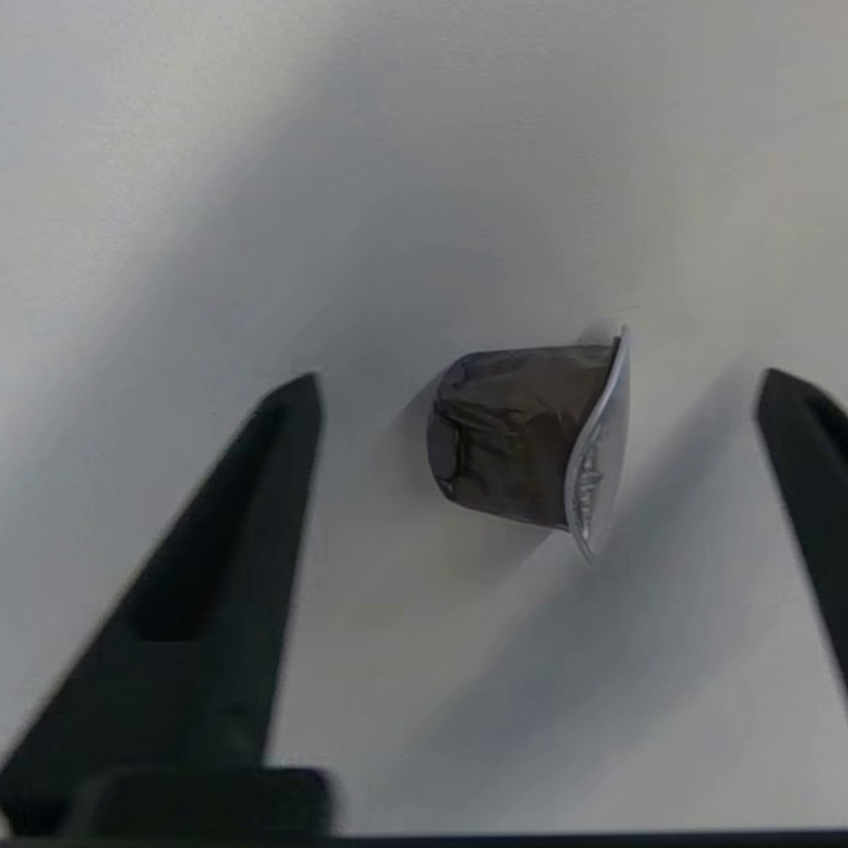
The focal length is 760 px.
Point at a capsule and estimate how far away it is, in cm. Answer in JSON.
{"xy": [532, 439], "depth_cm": 10.5}
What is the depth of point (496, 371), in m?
0.116
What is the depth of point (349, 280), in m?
0.120
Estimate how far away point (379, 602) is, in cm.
14.6
